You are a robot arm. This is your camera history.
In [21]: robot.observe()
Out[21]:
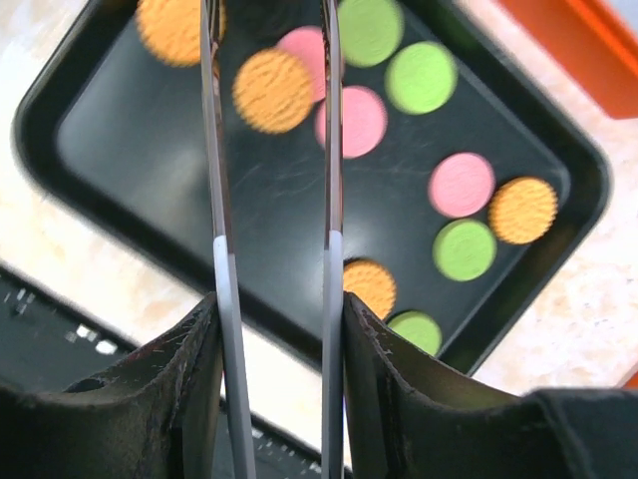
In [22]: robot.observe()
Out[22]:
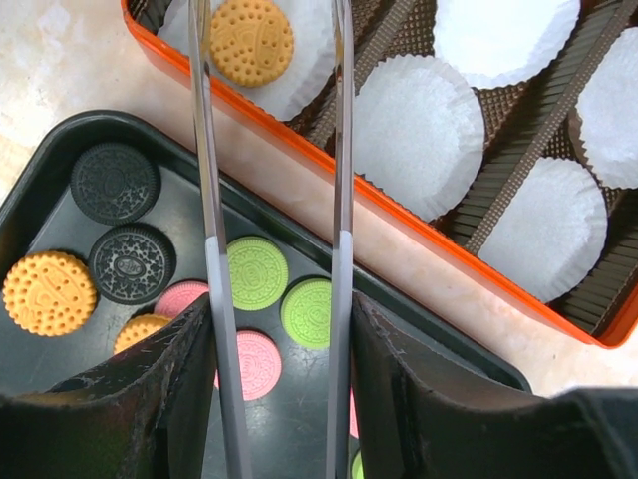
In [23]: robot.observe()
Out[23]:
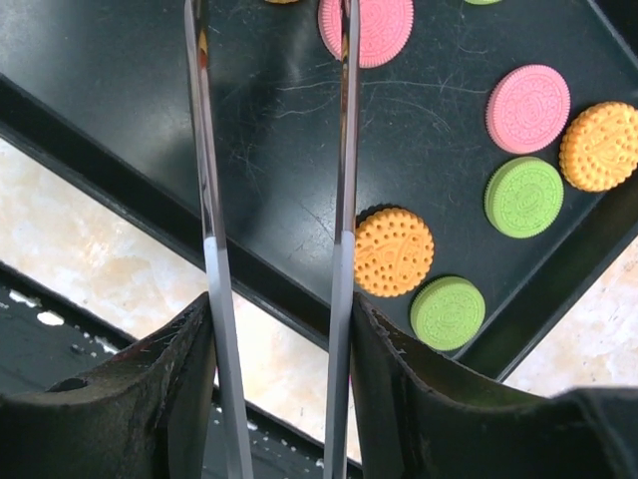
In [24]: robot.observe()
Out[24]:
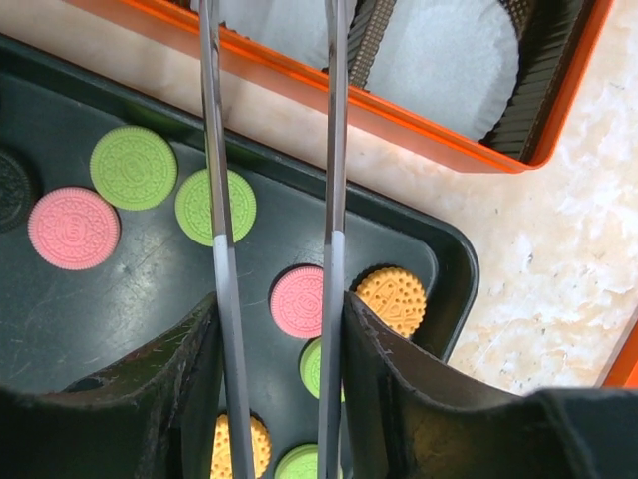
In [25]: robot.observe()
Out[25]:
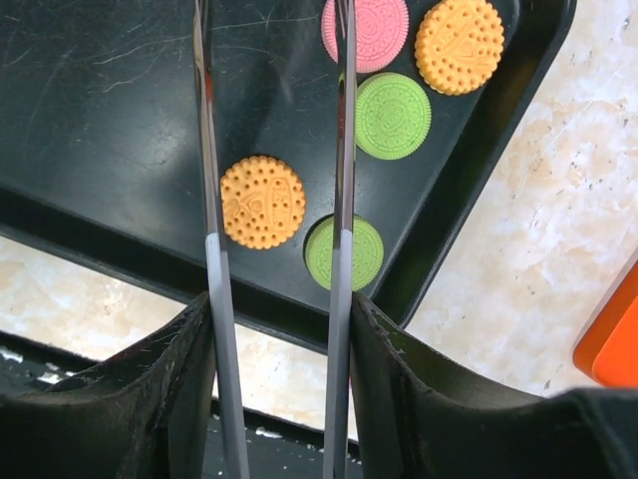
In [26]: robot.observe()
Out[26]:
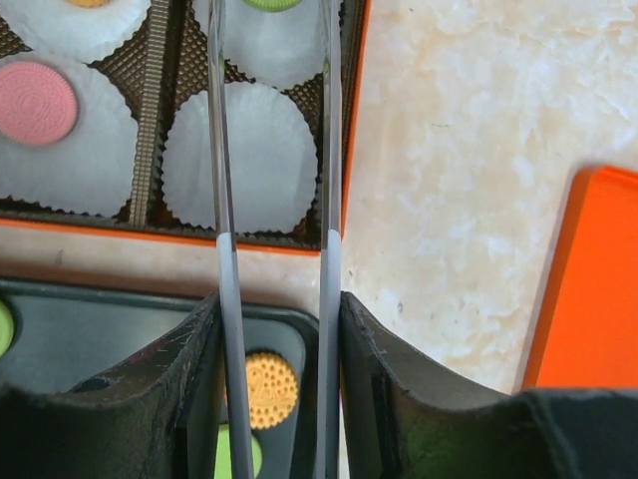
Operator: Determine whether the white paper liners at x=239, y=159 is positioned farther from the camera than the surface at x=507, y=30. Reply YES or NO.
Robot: NO
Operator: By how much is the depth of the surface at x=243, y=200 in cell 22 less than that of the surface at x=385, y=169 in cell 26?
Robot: 58 millimeters
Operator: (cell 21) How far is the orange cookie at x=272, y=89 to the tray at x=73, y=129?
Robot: About 125 millimeters
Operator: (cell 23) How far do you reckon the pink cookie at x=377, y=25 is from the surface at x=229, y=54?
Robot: About 71 millimeters
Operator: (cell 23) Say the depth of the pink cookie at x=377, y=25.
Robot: About 203 millimeters
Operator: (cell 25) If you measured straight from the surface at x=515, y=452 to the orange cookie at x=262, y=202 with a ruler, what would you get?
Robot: About 189 millimeters
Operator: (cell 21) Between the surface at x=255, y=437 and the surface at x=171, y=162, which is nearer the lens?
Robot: The surface at x=171, y=162
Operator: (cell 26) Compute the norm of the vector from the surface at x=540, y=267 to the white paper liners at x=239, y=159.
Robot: About 234 millimeters
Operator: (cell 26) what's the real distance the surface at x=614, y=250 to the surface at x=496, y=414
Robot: About 366 millimeters
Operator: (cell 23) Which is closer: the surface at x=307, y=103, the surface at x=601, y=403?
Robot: The surface at x=601, y=403
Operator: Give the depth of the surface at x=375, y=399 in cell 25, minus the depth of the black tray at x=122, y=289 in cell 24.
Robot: -143 millimeters
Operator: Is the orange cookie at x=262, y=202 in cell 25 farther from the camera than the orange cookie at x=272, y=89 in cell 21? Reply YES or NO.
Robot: NO
